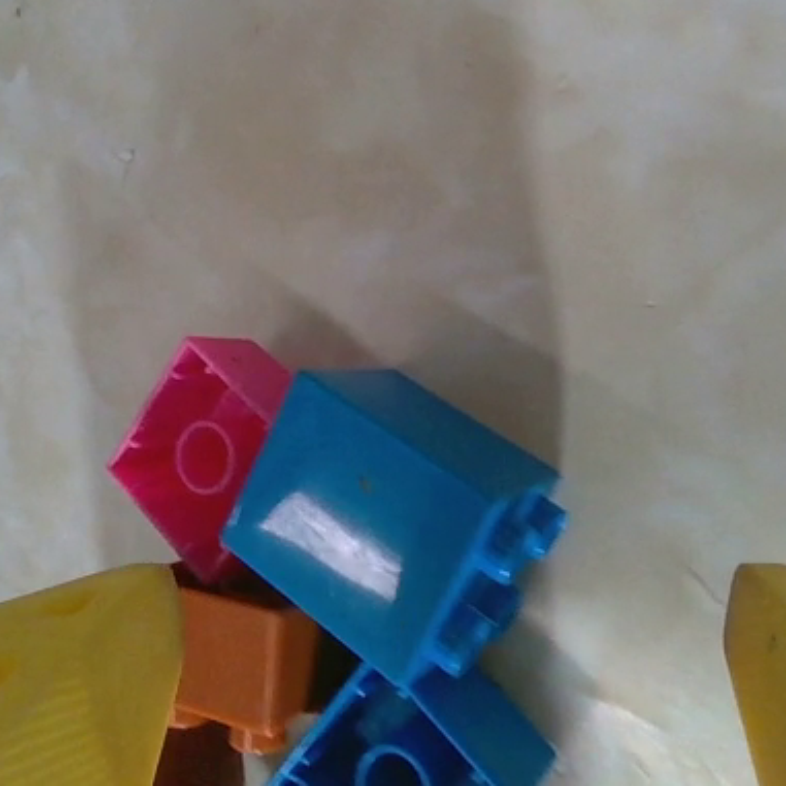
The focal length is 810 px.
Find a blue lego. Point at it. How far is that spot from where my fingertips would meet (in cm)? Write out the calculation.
Where the fingertips would meet: at (455, 606), depth ≈ 9.3 cm
Blue lego: at (393, 516), depth ≈ 11.7 cm
Forward = object depth - fingertip depth = 11.7 - 9.3 = 2.4 cm
Right of the fingertips ≈ -0.9 cm
Down from the fingertips ≈ -0.4 cm
Total distance = √(forward² + right² + down²) = √(2.4² + (-0.9)² + (-0.4)²) = 2.6 cm
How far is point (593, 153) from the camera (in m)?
0.14
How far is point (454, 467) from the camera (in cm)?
11.7
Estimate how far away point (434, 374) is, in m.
0.15
